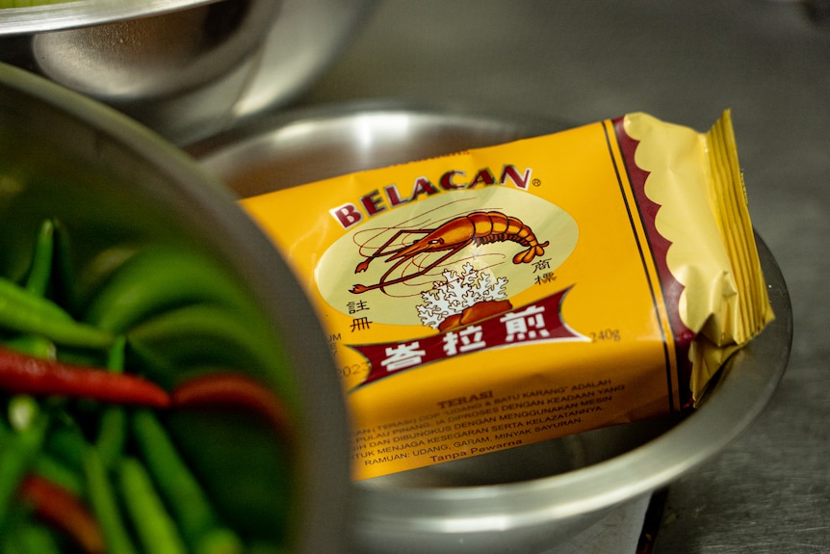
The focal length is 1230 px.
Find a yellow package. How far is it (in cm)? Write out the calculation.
Position in the image: (527, 285)
Endpoints: (323, 320), (754, 243)
Span in pixels = √((754 − 323)² + (320 − 243)²) = 438 px
Physical span ≈ 13.0 cm
Depth = focal length × physical span ÷ span in pixels = 1230 × 13.0 ÷ 438 = 36.5 cm
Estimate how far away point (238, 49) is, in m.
0.412
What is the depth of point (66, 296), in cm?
30.1
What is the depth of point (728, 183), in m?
0.378
